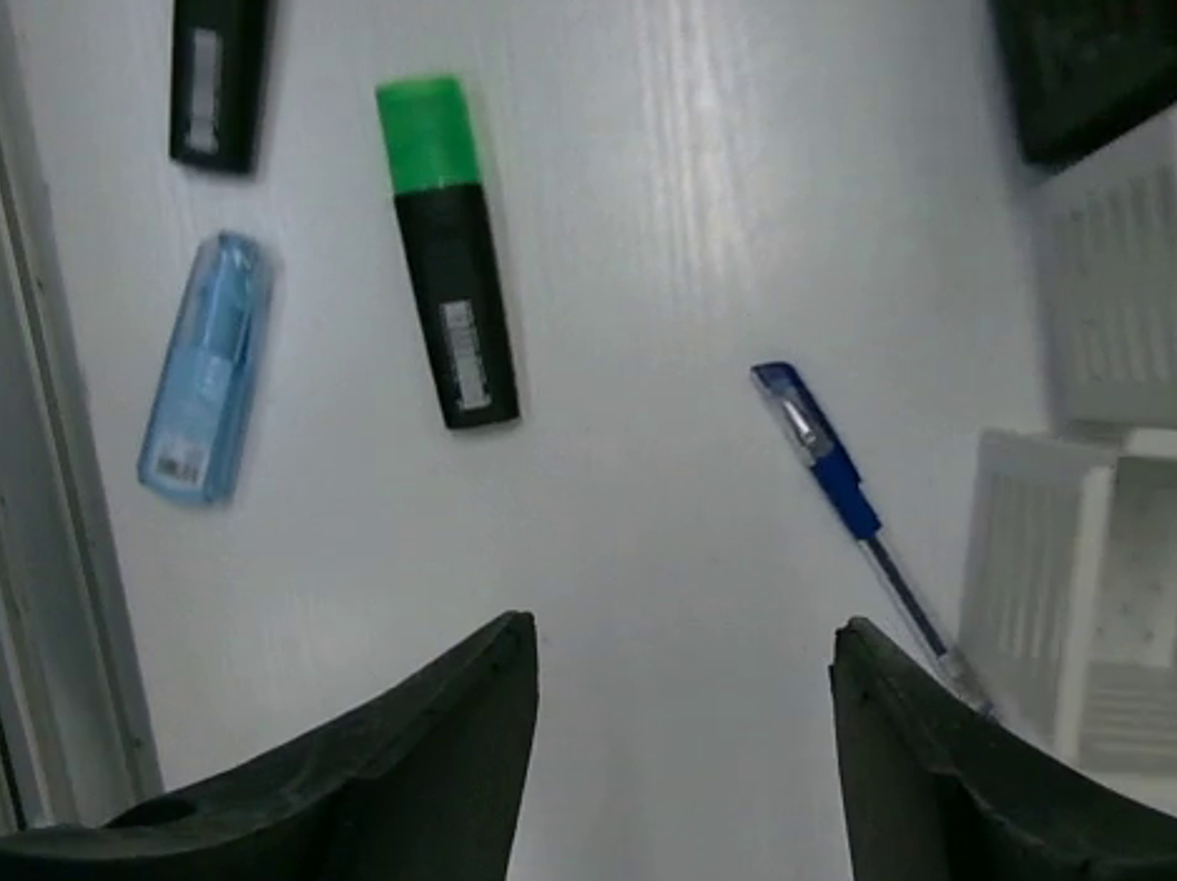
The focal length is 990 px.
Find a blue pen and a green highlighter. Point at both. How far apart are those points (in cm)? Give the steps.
Blue pen: at (779, 380), depth: about 31.2 cm
Green highlighter: at (432, 154), depth: about 29.1 cm
Gap in the image plane: about 12.2 cm
Depth gap = 31.2 - 29.1 = 2.1 cm
Distance = sqrt(gap in the image plane^2 + depth gap^2) = sqrt(12.2^2 + 2.1^2) = 12.4 cm
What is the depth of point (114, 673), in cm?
32.8
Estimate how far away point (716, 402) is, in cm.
31.8
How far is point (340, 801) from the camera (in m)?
0.079
